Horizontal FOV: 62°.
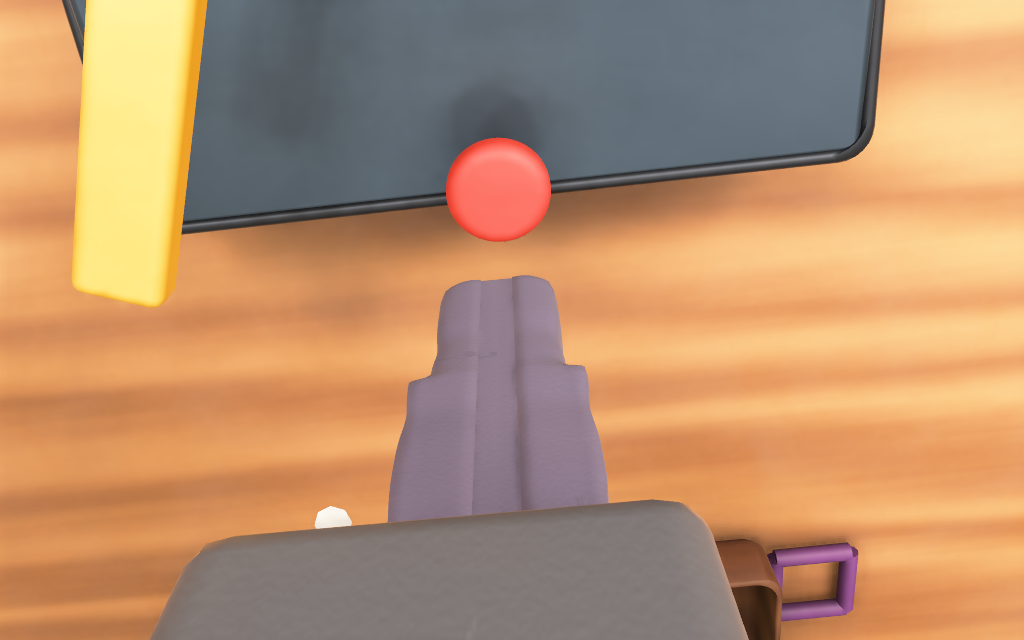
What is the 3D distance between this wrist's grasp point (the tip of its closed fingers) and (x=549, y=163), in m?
0.09

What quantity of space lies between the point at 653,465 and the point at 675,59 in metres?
0.19

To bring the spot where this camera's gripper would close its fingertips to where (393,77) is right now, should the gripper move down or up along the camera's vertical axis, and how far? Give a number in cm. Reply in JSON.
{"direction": "up", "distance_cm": 6.6}

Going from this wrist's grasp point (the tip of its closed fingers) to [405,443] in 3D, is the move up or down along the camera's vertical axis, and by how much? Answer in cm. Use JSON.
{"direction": "down", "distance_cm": 1.7}

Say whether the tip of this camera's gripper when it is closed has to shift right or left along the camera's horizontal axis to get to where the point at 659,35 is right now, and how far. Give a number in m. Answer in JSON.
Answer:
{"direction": "right", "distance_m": 0.042}

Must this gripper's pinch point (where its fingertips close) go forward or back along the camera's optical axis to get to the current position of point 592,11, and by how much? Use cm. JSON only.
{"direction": "forward", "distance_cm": 5.8}

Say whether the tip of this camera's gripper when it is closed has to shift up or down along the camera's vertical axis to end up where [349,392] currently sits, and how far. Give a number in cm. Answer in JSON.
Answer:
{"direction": "down", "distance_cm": 3.0}

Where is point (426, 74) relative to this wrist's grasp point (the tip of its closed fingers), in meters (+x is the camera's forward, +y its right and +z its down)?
(0.065, -0.021, -0.067)

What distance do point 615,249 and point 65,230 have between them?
0.21 meters

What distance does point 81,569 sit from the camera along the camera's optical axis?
0.39 metres

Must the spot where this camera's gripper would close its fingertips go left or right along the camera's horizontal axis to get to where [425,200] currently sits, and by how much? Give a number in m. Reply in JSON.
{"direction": "left", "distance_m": 0.023}

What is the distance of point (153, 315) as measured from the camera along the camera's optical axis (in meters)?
0.33

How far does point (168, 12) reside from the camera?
0.521 ft

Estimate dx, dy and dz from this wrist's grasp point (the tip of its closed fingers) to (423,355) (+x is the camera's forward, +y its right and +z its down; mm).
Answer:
(174, -34, 15)

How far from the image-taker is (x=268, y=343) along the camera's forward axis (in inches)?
13.32

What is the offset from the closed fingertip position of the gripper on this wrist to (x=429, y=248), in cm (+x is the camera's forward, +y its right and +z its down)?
(15.3, -2.9, -2.6)

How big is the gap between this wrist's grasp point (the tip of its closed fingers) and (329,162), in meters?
0.10

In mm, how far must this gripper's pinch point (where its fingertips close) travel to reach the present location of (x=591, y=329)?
174

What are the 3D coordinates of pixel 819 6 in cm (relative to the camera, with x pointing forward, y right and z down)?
(22.8, 8.3, -8.4)

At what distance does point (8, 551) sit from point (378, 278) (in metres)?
0.22
